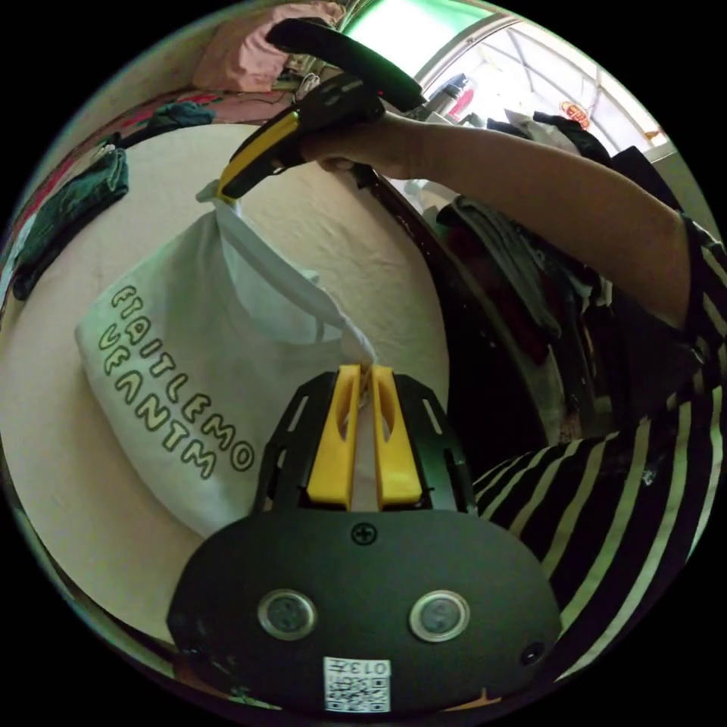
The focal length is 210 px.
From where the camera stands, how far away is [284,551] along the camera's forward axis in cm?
4.0

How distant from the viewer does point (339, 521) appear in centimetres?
4.8

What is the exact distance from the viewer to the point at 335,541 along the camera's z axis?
0.044 meters

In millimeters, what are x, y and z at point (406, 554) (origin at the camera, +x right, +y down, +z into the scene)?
(10, 46, 41)

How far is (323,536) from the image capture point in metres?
0.044

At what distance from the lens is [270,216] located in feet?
0.981

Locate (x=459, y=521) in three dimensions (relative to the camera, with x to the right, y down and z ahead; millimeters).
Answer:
(25, 41, 47)

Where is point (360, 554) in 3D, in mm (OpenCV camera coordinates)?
(-2, 45, 41)

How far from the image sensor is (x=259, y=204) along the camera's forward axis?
0.963ft

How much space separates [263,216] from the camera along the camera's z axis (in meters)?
0.292

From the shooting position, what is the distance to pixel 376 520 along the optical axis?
4.8cm

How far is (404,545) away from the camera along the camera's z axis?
4.3 cm
